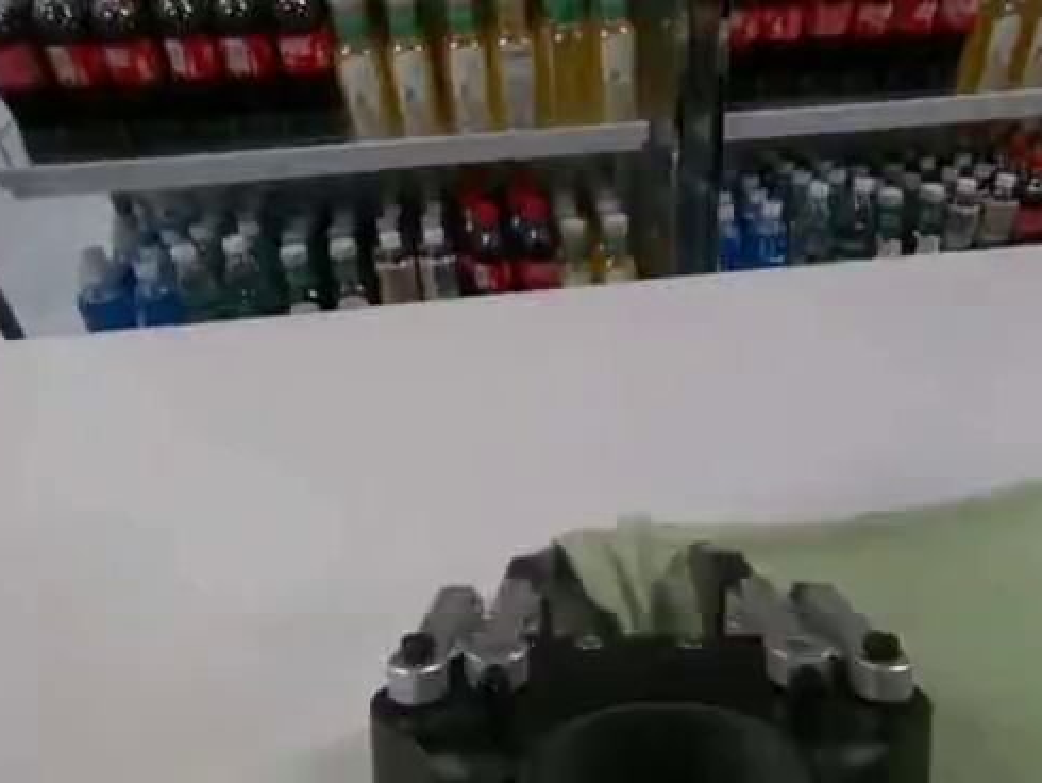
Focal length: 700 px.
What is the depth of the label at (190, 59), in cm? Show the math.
Real size ~ 6.5 cm
Edges: (168, 62), (219, 56)
Apparent size = sqrt((219 - 168)**2 + (62 - 56)**2) = 51 px
Depth = focal length * real size / apparent size = 700 * 6.5 / 51 = 89.2 cm
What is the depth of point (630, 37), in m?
1.005
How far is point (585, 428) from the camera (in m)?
0.295
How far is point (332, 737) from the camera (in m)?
0.184
